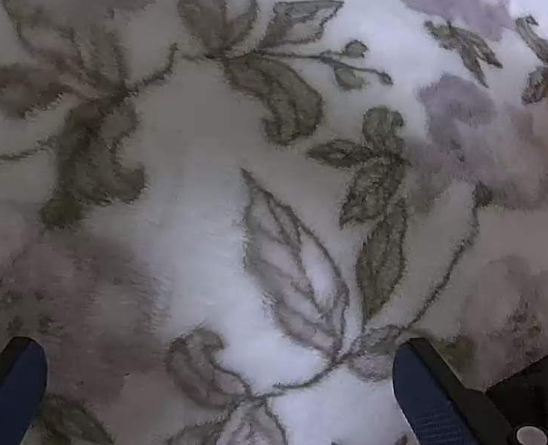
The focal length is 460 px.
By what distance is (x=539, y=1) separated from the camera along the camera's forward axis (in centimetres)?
17.0

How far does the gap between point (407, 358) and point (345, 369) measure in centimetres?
3.0

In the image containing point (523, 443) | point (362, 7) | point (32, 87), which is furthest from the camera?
point (362, 7)

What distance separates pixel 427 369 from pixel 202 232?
0.071 m

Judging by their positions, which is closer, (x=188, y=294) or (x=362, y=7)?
(x=188, y=294)

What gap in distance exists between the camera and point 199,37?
13.5 centimetres

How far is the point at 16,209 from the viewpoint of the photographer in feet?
0.378

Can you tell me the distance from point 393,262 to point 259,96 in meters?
0.067

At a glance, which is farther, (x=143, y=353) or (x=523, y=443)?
(x=143, y=353)

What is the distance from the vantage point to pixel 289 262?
0.441 feet

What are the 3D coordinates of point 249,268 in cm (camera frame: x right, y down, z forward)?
(-0.7, 1.3, 13.1)

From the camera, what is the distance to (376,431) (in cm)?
13.6

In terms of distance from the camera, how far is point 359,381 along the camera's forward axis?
13.6 cm

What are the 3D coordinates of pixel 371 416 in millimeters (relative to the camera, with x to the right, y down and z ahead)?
(33, 62, 136)

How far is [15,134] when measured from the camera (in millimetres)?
117

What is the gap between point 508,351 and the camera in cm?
15.2

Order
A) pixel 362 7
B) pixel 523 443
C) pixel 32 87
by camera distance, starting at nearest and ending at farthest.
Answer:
1. pixel 523 443
2. pixel 32 87
3. pixel 362 7

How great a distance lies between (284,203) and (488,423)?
0.275 ft

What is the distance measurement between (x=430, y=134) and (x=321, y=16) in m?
0.055

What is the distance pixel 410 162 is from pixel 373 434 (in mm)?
90

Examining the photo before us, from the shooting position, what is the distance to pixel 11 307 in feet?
0.367

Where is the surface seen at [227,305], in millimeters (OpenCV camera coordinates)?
(-13, 24, 128)
